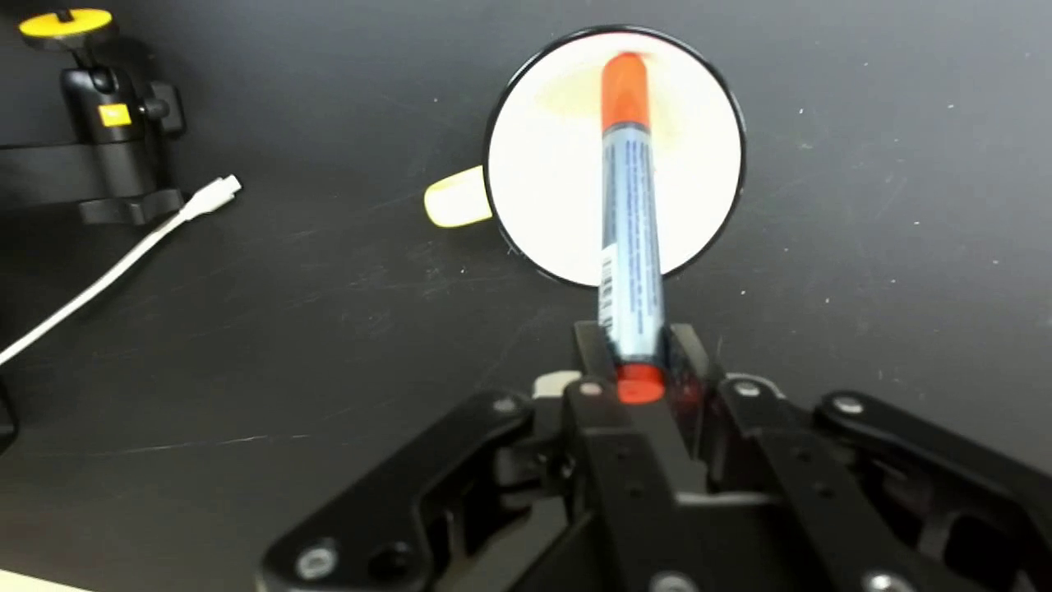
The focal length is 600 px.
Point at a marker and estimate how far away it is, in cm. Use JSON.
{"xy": [631, 222], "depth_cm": 18.2}
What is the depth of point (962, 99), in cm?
29.0
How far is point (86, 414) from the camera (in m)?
0.373
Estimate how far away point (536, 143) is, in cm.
22.7
